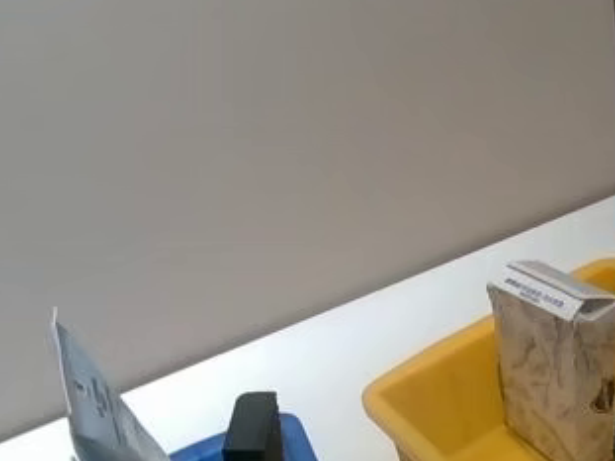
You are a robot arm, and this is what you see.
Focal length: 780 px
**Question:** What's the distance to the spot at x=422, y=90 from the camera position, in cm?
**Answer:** around 60.6cm

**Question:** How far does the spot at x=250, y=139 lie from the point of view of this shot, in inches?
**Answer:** around 22.7in

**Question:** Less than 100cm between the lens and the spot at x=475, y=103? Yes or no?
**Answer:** yes

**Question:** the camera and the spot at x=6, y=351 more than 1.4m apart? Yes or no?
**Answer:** no

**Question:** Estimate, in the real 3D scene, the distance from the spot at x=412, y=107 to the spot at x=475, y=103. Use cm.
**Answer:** around 5.7cm

